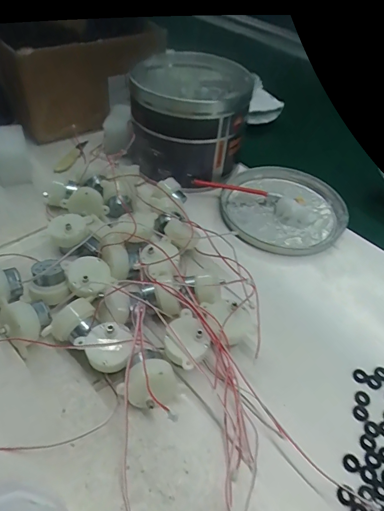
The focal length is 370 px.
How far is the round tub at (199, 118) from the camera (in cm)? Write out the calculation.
Opposite edges: (188, 51), (188, 187)
Physical size ≈ 15.6 cm
Size in pixels = 187 - 51 = 136 px
Depth = focal length * physical size / size in pixels = 370 * 15.6 / 136 = 42.4 cm
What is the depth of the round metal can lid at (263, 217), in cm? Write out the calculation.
Opposite edges: (220, 193), (348, 225)
Physical size ≈ 14.3 cm
Size in pixels = sqrt((348 - 220)^2 + (225 - 193)^2) = 132 px
Depth = focal length * physical size / size in pixels = 370 * 14.3 / 132 = 40.1 cm
